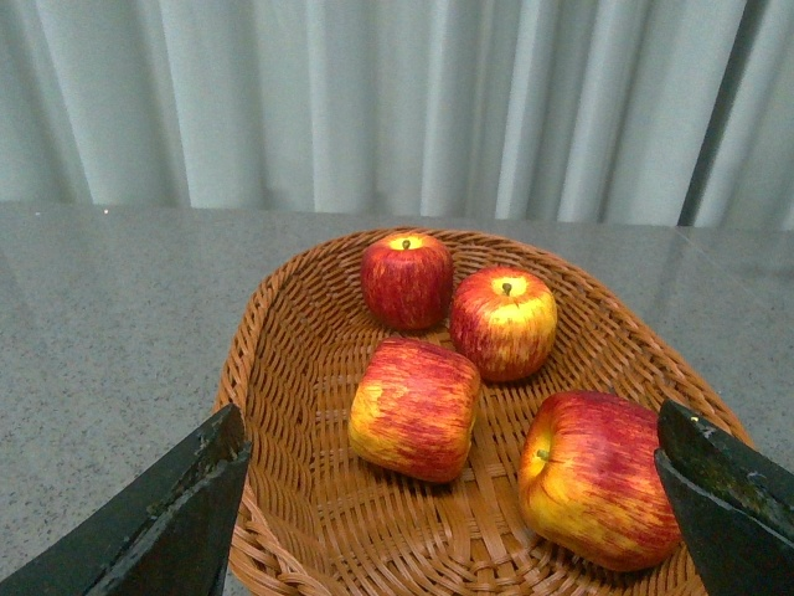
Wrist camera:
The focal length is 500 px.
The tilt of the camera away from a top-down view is 61 degrees.
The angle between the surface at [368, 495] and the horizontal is 3 degrees.
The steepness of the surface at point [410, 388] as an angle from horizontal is 37 degrees.
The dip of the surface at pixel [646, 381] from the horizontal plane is 66 degrees.
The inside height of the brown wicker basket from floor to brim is 6.1 cm.
